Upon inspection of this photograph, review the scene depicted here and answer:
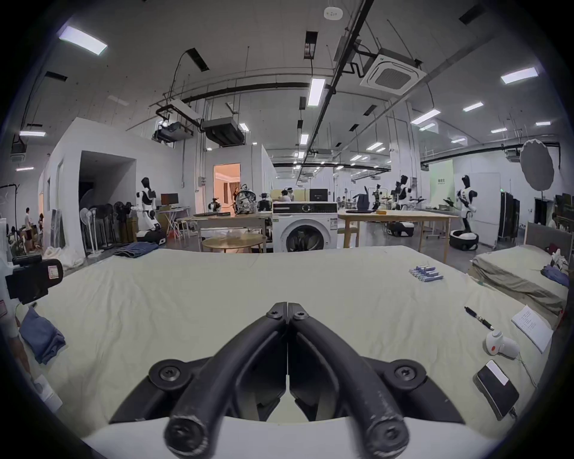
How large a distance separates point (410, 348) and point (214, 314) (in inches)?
20.10

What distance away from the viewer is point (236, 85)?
4226 mm

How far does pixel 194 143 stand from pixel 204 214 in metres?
5.355

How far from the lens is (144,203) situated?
290.3 centimetres

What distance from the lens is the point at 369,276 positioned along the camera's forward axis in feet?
2.069

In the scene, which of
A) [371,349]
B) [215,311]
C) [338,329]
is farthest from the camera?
[215,311]

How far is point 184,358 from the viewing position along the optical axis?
9.78 inches

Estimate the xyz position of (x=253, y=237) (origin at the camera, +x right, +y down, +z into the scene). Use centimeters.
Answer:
(-40.3, 9.3, 205.4)

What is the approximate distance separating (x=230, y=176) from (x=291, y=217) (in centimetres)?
608.8

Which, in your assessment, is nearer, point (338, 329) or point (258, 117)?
point (338, 329)

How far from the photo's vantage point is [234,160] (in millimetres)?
6168

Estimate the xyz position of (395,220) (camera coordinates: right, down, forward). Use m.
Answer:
(1.104, -0.096, 1.501)

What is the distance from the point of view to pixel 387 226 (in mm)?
4062

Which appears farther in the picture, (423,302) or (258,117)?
(258,117)

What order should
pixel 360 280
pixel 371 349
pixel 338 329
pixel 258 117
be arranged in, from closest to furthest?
pixel 371 349 → pixel 338 329 → pixel 360 280 → pixel 258 117

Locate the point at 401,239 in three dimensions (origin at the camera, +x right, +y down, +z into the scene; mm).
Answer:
(2852, 241, 3598)

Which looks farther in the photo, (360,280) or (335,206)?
(335,206)

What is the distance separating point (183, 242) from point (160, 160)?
3.333 m

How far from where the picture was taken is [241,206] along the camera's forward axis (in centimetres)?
178.8

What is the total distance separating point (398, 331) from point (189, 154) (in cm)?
711.0

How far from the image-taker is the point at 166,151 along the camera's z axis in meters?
4.668

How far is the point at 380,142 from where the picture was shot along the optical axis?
21.923ft

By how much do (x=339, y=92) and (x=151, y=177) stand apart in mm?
7461
